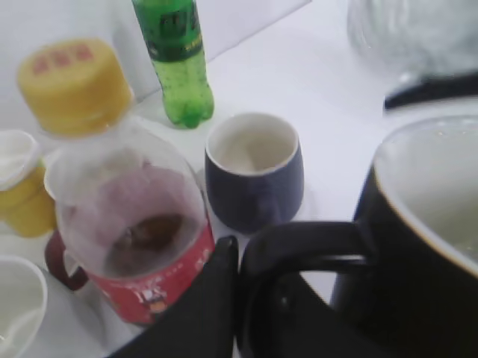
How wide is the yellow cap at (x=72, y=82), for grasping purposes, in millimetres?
30 mm
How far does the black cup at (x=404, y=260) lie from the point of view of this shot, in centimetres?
7.7 cm
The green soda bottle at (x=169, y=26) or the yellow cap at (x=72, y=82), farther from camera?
The green soda bottle
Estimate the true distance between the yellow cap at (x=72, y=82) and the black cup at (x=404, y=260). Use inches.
3.9 in
